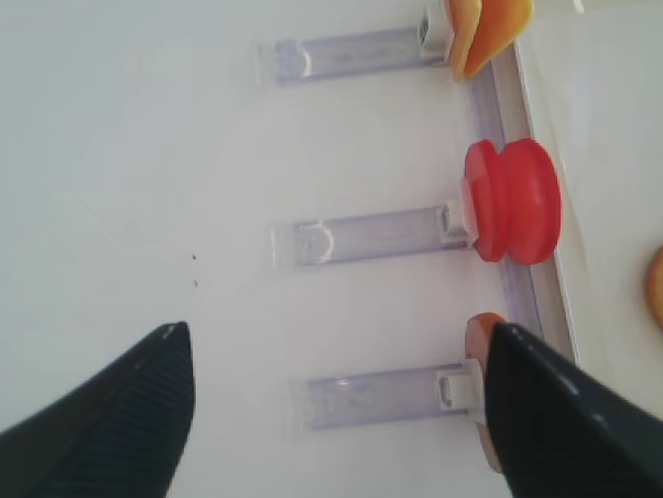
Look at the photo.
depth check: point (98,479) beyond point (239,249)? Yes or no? no
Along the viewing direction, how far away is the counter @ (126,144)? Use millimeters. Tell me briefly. Seen from the camera, the counter @ (126,144) lies at a depth of 431 mm.
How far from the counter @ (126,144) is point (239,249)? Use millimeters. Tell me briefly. The direct distance between point (239,249) and the counter @ (126,144) works out to 127 mm.
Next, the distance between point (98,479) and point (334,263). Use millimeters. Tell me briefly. The actual distance between point (98,479) and point (334,263) is close to 333 mm.
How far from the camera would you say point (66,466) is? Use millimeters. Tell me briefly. The range from the camera to point (66,466) is 69 mm.
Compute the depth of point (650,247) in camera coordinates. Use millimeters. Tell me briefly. The range from the camera to point (650,247) is 400 mm.
